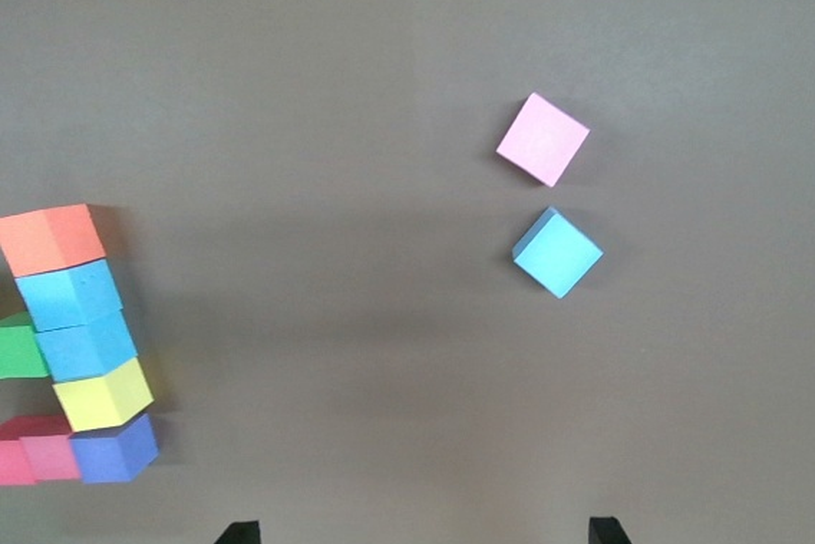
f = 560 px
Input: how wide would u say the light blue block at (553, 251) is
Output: 66 mm
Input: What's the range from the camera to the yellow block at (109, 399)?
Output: 609 mm
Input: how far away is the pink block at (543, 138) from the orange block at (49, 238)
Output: 498 mm
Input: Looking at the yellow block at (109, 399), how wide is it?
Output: 58 mm
